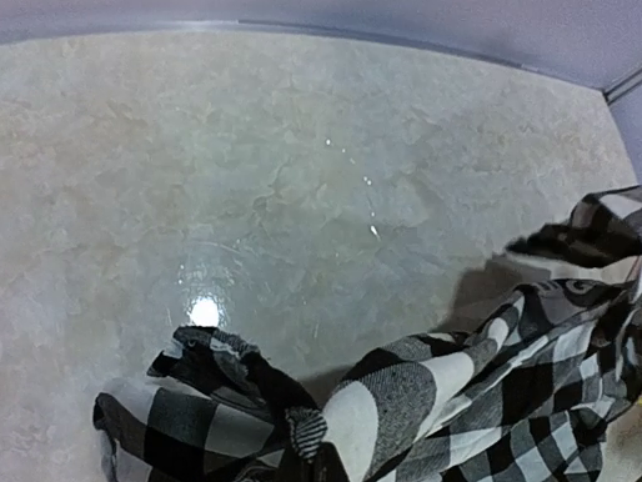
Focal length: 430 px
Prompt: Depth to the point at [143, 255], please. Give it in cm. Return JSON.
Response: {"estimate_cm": 35.0}

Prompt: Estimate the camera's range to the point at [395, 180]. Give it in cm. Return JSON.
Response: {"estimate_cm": 46.0}

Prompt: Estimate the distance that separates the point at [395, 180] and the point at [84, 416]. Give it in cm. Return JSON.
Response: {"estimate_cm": 38.6}

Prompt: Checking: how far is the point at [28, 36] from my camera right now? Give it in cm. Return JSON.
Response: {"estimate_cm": 36.3}

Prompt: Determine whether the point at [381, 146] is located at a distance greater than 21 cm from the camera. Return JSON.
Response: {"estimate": true}

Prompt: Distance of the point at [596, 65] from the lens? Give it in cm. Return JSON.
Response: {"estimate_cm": 65.0}

